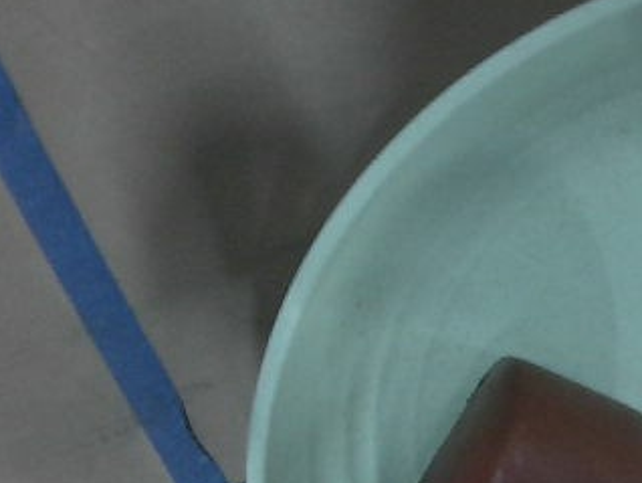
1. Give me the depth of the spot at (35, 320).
19.3 cm
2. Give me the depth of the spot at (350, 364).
18.1 cm
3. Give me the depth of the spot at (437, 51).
16.9 cm
